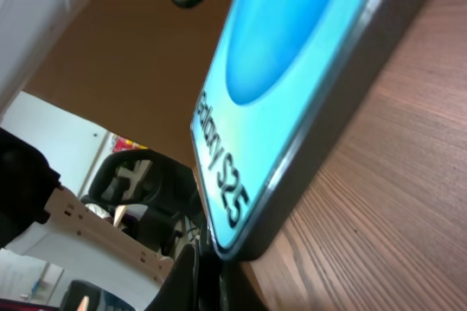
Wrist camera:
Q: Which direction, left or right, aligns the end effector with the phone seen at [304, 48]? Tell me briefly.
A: My answer: right.
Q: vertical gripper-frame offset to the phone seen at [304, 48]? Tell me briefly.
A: Approximately 6.8 cm up.
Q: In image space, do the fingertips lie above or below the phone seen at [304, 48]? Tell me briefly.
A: In the 2D image, the fingertips are below the phone seen at [304, 48].
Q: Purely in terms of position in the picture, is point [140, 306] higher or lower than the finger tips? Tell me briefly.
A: Point [140, 306] is lower in the picture.
